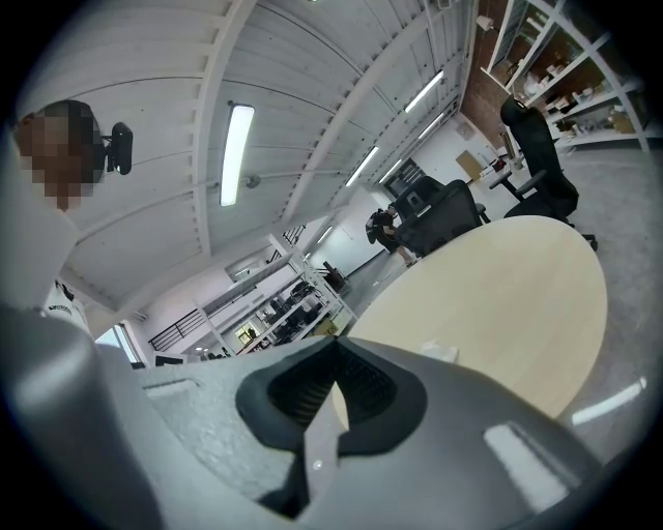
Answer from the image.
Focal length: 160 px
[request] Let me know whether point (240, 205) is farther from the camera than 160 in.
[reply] No
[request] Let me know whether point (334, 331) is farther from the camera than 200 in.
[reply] No
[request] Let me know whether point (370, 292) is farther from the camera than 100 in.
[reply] Yes
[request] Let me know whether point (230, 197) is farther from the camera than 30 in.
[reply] Yes
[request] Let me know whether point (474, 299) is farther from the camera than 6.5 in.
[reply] Yes
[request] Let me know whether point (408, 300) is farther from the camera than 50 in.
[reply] No
